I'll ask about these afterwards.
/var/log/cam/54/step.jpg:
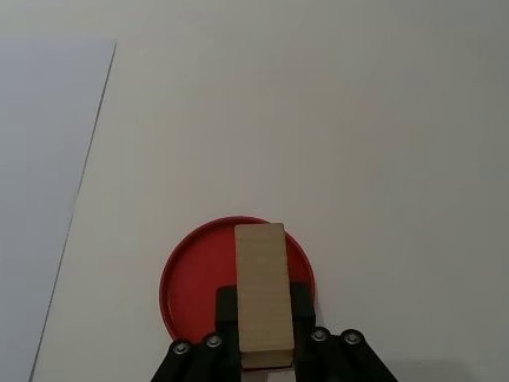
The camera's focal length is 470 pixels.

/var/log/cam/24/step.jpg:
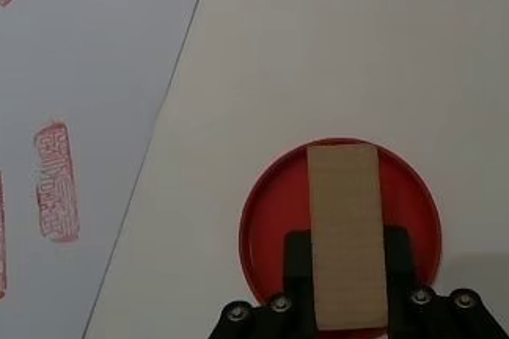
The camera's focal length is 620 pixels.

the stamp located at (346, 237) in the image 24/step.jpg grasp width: 18 mm.
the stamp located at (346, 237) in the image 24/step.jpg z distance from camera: 157 mm.
